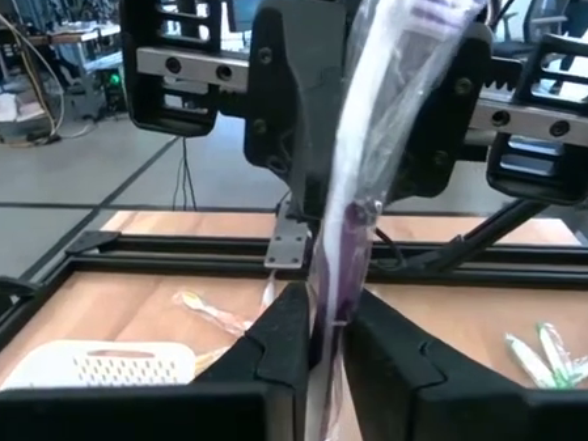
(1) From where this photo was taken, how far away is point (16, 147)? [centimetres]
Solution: About 362.3 cm.
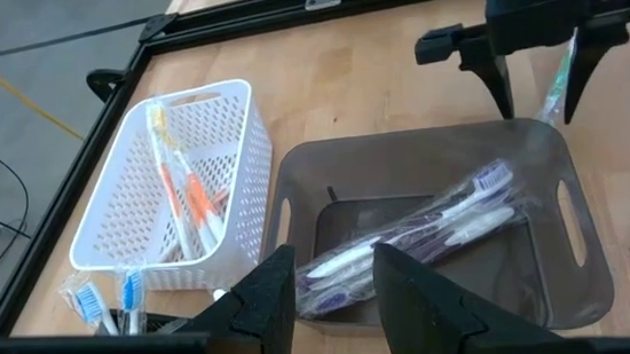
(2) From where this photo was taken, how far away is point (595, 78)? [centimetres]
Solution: About 35.3 cm.
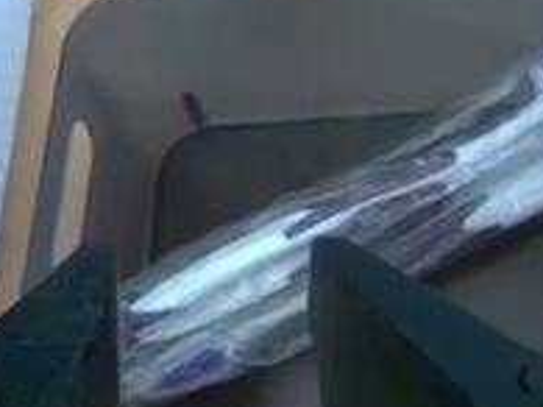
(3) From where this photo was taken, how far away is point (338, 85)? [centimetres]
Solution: About 32.3 cm.
